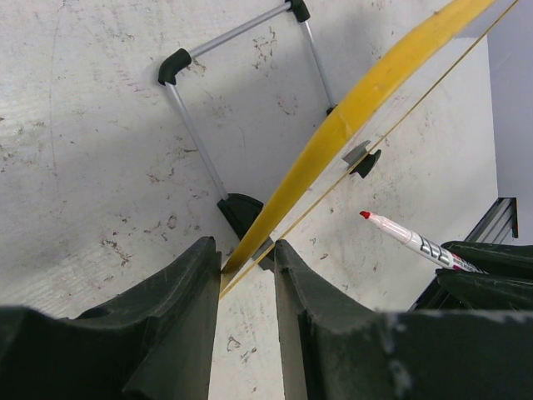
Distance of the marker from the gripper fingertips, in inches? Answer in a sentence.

Measured from the fingertips, the marker is 4.1 inches away.

